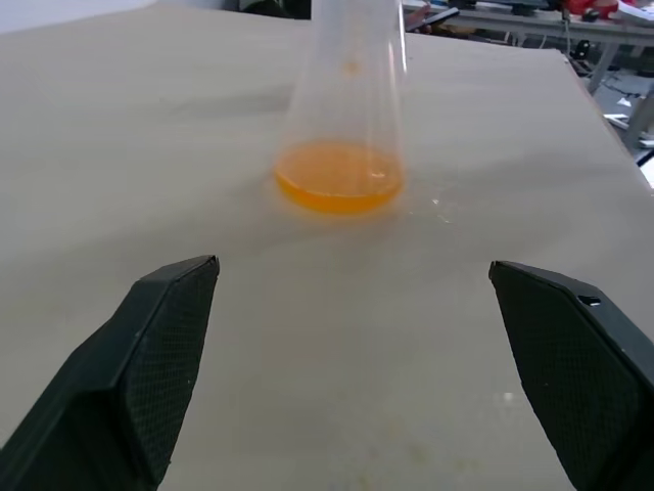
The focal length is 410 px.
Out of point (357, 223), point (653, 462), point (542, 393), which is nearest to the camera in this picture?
point (653, 462)

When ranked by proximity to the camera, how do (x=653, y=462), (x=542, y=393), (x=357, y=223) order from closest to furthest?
(x=653, y=462) → (x=542, y=393) → (x=357, y=223)

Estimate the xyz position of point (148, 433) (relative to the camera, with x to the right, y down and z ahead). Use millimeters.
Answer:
(-28, 30, 63)

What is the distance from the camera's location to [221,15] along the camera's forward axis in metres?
0.772

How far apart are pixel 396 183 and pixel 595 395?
0.734 ft

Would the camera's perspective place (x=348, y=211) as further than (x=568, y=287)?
Yes

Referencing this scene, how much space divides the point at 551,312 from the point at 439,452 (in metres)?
0.087

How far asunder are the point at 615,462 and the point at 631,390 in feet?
0.040

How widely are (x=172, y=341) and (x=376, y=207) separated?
0.667 feet

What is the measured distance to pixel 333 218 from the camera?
0.251 metres

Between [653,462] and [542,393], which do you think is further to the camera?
[542,393]

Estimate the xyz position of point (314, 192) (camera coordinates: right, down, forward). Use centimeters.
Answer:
(-0.8, -3.4, 25.1)

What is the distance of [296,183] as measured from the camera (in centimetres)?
25.6

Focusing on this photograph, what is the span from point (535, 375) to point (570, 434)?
0.013 metres

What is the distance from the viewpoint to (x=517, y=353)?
89 millimetres

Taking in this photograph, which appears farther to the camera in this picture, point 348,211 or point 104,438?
point 348,211

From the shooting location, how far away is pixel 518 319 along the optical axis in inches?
3.54

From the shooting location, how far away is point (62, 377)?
5.8cm

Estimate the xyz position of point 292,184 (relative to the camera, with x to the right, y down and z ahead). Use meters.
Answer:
(-0.022, -0.040, 0.255)

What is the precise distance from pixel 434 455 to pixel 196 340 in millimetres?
101

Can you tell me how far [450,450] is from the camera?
14.1 cm

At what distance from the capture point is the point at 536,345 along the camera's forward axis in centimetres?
8.1

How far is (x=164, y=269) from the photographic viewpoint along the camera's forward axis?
0.284 feet
